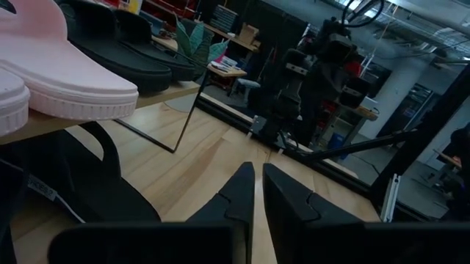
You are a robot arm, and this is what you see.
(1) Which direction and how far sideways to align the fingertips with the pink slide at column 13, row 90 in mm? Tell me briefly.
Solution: Around 126 mm to the left.
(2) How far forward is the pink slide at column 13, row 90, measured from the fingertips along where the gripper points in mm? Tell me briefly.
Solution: Approximately 25 mm.
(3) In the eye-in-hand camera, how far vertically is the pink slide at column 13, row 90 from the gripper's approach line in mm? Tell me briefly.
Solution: Around 35 mm up, I think.
